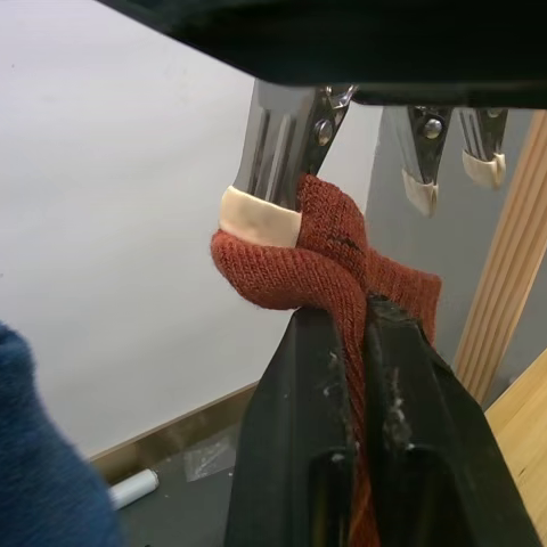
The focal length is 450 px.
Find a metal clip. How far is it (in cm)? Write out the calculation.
Location: (294, 122)
Edge pixels: (248, 118), (327, 150)
Apparent size = √((327 − 248)² + (150 − 118)²) = 85 px
Actual size ≈ 1.7 cm
Distance from the camera = focal length × actual size ÷ apparent size = 450 × 1.7 ÷ 85 = 9.0 cm
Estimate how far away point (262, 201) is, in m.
0.09
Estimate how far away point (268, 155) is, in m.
0.09
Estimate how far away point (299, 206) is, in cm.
9.1
